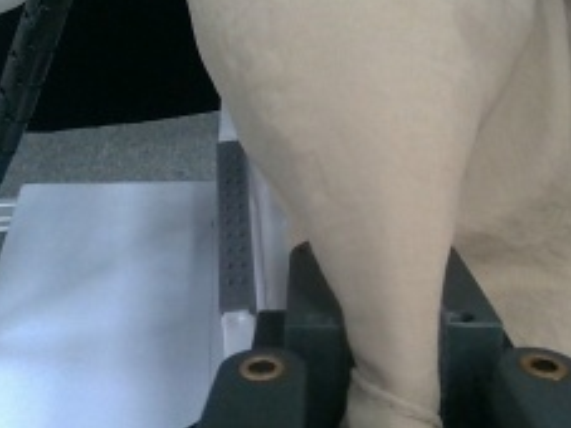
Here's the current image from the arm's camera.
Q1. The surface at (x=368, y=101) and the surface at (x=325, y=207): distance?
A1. A string stretched from the surface at (x=368, y=101) to the surface at (x=325, y=207) would measure 1.8 cm.

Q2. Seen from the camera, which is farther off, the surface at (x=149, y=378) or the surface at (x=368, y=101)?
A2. In this photo, of the surface at (x=149, y=378) and the surface at (x=368, y=101), the more distant one is the surface at (x=149, y=378).

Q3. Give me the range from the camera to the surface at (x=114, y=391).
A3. The camera depth at the surface at (x=114, y=391) is 23.2 cm.

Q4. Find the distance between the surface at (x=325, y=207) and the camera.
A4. The range from the camera to the surface at (x=325, y=207) is 8.5 cm.

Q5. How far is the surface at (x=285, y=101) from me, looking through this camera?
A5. Measured from the camera, the surface at (x=285, y=101) is 8.8 cm away.

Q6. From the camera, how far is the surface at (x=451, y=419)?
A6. The depth of the surface at (x=451, y=419) is 7.7 cm.

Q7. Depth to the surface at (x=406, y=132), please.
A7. From the viewpoint of this photo, the surface at (x=406, y=132) is 8.5 cm away.

